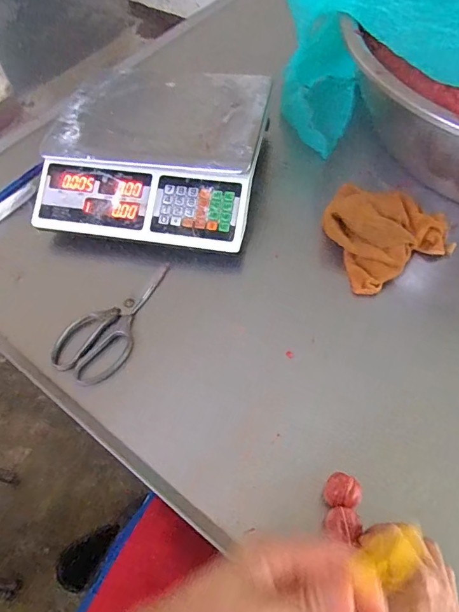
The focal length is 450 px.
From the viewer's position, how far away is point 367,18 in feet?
2.192

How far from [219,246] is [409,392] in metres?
0.314

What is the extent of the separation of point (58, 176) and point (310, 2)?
487 mm

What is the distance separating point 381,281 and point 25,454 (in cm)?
110.9

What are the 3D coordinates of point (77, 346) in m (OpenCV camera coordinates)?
(-0.198, 0.053, 0.582)

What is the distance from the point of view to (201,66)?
87.5cm

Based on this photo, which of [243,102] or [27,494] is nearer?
[243,102]

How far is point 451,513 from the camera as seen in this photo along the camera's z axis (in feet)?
1.529

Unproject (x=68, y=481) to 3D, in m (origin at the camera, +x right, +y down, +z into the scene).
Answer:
(-0.453, 0.492, 1.253)

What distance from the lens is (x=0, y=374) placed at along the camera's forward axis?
1.407 meters

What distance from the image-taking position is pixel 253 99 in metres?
0.693

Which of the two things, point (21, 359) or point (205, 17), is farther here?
point (205, 17)

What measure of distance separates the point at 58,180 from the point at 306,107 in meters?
0.443

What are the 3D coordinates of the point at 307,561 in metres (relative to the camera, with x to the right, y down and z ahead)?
(0.049, 0.160, 0.280)

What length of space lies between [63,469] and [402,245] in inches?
43.35

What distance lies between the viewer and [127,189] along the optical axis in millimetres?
657

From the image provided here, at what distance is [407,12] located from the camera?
667mm

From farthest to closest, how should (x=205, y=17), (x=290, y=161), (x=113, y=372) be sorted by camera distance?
(x=205, y=17), (x=290, y=161), (x=113, y=372)

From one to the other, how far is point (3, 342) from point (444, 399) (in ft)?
1.851

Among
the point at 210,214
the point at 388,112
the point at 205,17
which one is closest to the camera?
the point at 210,214

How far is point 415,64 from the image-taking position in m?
0.653

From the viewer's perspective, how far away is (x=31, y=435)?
129.0cm

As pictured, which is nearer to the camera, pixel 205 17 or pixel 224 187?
pixel 224 187
